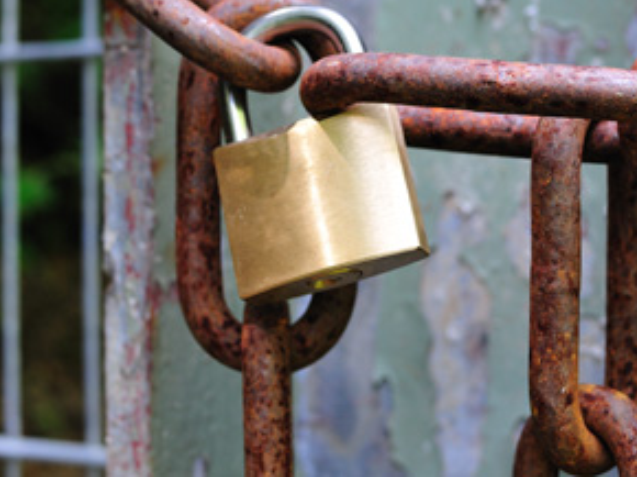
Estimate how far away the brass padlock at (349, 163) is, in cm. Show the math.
Edges: (277, 8), (338, 287)
Real size ≈ 5.7 cm
Size in the image = sqrt((338 - 277)^2 + (287 - 8)^2) = 286 px
Focal length ≈ 2380 px
Depth = focal length * real size / size in the image = 2380 * 5.7 / 286 = 47.4 cm
